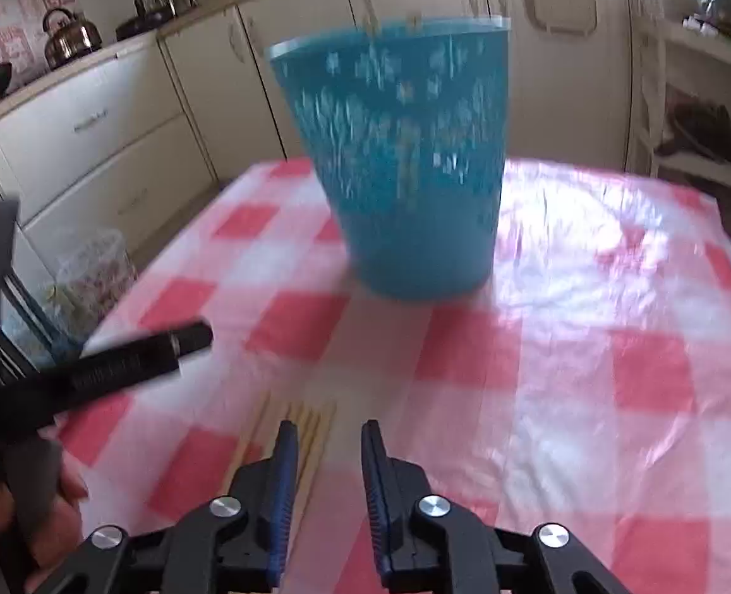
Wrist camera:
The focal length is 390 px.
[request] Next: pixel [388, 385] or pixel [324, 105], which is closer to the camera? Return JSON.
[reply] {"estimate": "pixel [324, 105]"}
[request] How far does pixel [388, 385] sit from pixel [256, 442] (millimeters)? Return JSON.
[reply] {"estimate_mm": 75}
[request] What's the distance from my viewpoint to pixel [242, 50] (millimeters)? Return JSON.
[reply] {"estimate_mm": 1052}
